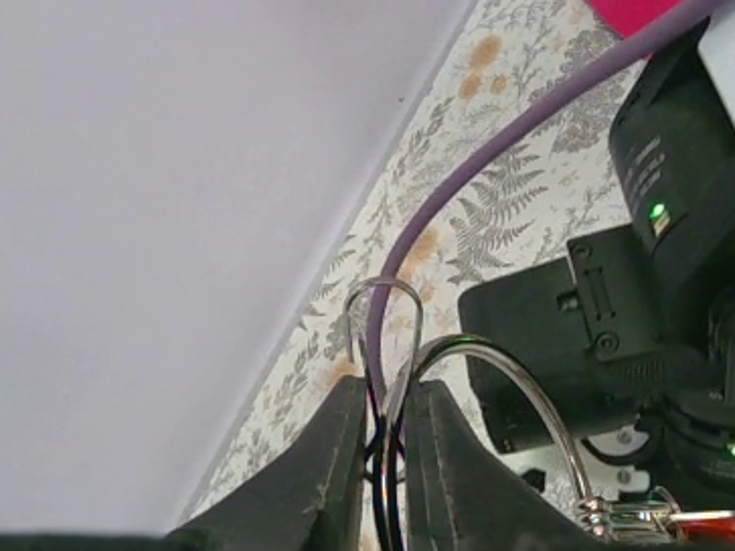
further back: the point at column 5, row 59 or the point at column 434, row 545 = the point at column 5, row 59
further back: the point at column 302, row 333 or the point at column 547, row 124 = the point at column 302, row 333
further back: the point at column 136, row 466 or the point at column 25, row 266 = the point at column 136, row 466
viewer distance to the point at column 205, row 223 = 31.0 inches
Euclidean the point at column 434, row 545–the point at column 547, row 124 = 26.1 inches
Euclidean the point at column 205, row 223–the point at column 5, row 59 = 9.0 inches
